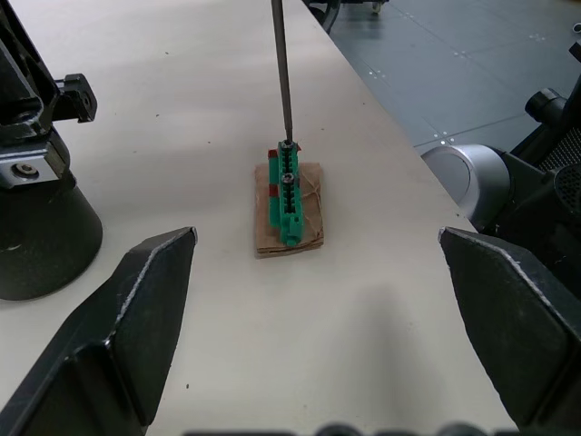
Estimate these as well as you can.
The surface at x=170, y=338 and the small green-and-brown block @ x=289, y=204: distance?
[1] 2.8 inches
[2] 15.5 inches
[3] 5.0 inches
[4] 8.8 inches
1
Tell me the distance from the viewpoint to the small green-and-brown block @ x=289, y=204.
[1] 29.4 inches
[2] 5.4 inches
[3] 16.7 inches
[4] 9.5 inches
2
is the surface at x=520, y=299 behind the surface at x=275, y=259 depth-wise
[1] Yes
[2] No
2
